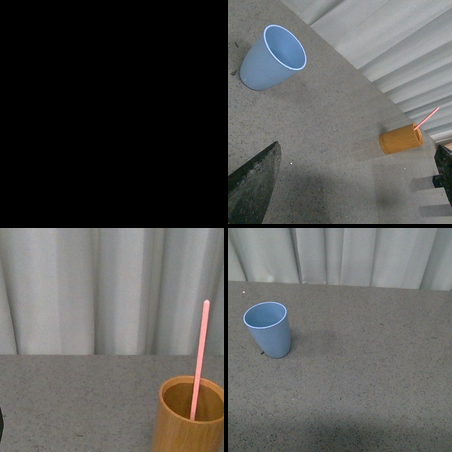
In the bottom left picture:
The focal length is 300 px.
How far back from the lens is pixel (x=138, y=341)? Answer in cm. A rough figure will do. roughly 65 centimetres
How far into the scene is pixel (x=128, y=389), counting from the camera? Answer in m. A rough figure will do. roughly 0.55 metres
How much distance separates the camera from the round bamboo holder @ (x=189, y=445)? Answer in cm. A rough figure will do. roughly 33 centimetres
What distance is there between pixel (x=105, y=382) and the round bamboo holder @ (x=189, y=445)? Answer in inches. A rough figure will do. roughly 10 inches
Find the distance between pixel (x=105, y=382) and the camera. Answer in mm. roughly 568 millimetres
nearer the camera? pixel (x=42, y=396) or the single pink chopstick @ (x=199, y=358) the single pink chopstick @ (x=199, y=358)
